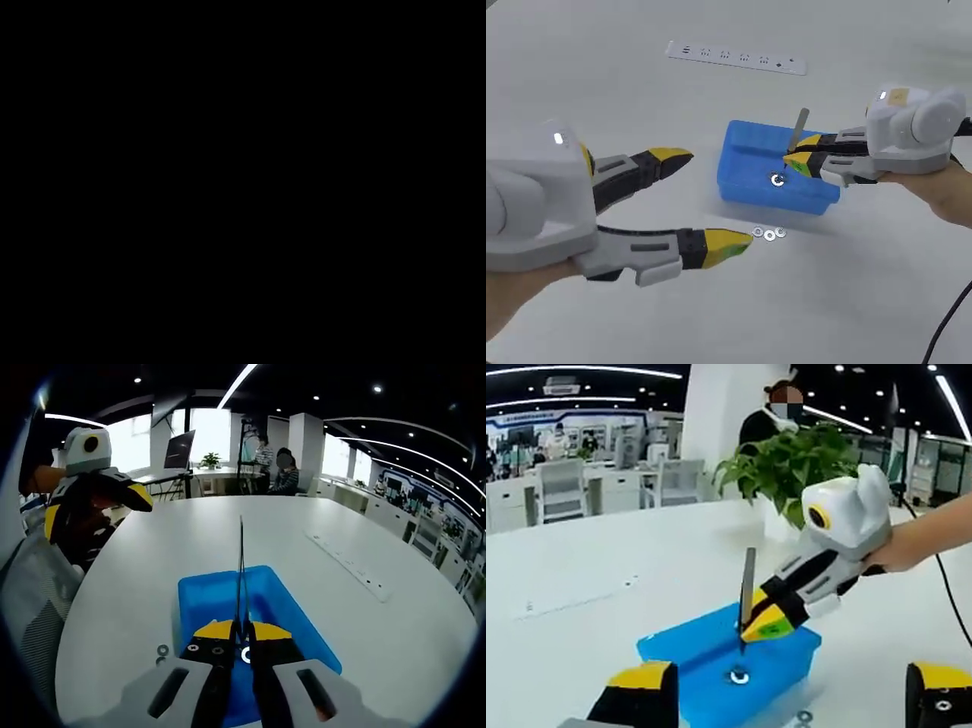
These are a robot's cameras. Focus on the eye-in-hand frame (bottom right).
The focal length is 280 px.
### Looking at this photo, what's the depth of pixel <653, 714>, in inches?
3.0 in

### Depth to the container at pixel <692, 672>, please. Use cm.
29.6 cm

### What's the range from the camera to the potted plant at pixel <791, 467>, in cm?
61.1 cm

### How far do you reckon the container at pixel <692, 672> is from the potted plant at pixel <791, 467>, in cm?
49.1 cm

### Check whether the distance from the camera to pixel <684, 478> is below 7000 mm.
yes

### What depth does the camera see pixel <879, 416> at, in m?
4.471 m

